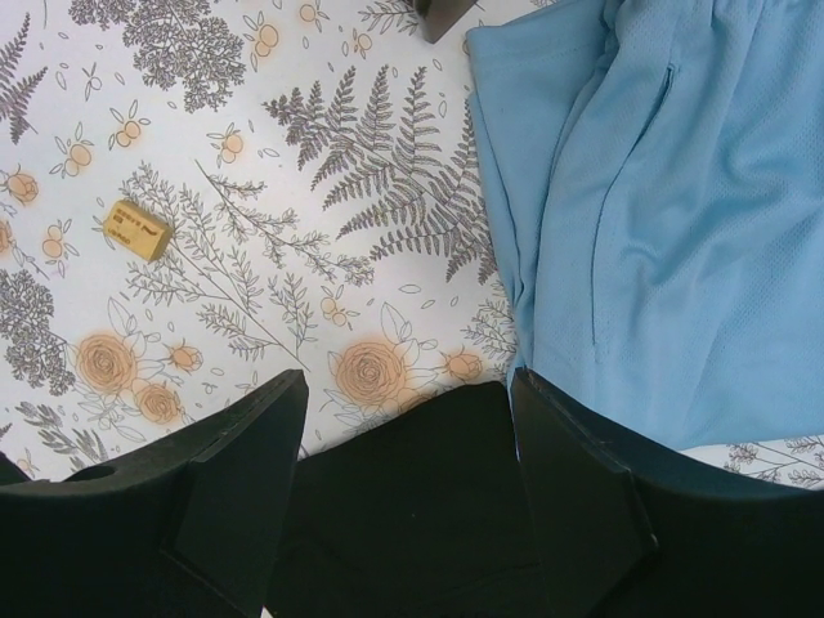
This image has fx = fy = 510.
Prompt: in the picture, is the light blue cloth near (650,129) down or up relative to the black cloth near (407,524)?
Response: Up.

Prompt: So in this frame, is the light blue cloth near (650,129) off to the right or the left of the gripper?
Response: Right.

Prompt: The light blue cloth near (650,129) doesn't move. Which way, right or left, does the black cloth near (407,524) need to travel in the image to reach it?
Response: Right.

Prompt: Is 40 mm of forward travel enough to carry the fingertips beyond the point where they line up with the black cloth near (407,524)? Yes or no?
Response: Yes.

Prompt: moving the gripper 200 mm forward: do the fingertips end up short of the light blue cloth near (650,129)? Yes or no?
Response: No.

